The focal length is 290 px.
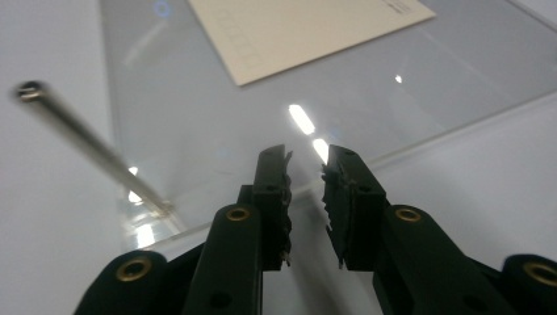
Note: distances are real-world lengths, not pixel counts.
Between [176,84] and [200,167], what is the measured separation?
57mm

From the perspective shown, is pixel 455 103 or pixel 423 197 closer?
pixel 423 197

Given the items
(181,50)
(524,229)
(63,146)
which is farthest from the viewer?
(181,50)

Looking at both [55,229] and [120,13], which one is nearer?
[55,229]

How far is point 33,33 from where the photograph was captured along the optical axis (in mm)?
195

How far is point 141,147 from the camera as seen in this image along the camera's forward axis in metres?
0.145

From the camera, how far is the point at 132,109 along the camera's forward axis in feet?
0.509

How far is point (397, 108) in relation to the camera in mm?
152

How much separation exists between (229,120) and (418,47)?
0.125 meters

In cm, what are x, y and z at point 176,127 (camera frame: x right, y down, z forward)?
(-5.3, -1.6, 15.0)

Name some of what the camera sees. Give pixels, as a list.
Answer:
- clear sheet (197, 131)

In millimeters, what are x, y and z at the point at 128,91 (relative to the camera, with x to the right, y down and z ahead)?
(-86, -39, 163)

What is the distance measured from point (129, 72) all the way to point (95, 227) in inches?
3.80

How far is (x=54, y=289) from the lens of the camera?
10.8 centimetres

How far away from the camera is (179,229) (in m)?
0.122

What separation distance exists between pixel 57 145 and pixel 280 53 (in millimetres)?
134

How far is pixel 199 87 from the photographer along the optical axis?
16.4 centimetres

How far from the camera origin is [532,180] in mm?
126
